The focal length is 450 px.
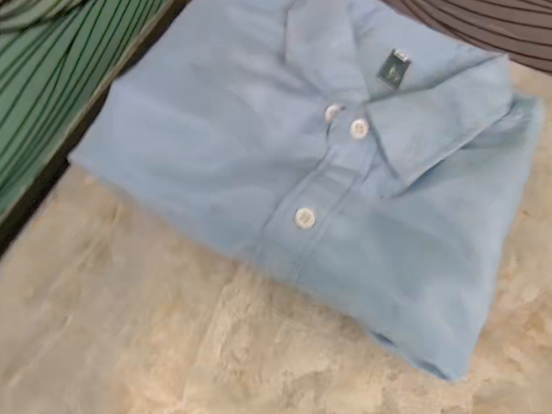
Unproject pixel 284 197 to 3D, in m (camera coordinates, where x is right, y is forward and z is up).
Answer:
(0.006, 0.266, 0.004)

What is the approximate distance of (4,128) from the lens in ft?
1.097

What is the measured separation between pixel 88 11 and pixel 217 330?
9.96 inches

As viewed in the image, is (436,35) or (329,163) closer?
(329,163)

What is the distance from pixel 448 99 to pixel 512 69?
0.120 meters

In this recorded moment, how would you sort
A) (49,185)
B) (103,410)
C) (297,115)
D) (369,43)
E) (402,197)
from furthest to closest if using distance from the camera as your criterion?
(49,185), (369,43), (297,115), (402,197), (103,410)

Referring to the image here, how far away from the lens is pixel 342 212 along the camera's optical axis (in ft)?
0.868

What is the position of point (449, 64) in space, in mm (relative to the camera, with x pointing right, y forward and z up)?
(130, 332, 97)

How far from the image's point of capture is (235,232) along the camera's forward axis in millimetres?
264

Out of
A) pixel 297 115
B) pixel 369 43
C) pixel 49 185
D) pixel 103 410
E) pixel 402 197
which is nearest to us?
pixel 103 410

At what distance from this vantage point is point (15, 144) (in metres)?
0.347

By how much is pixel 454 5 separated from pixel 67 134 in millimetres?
342

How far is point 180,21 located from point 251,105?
72mm

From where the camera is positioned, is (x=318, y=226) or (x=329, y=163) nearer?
(x=318, y=226)

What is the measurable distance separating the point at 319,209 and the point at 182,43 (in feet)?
0.455

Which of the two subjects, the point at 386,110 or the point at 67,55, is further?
the point at 67,55

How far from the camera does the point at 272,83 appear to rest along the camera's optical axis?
0.312 m

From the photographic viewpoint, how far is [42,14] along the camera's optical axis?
1.106 ft

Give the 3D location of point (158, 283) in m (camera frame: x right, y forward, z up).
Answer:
(-0.069, 0.278, -0.045)

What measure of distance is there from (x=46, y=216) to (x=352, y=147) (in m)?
0.195

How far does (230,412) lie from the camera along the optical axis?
24.0 centimetres

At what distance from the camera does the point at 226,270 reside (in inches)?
11.17

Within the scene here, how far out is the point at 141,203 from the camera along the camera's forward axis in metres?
0.280
